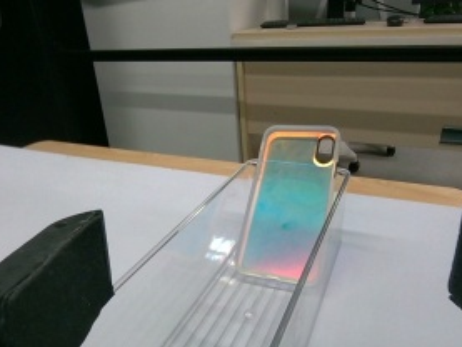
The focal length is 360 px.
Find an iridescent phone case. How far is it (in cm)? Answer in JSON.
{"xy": [292, 189], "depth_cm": 33.2}
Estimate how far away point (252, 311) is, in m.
0.27
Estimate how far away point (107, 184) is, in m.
0.51
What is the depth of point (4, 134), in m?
1.46
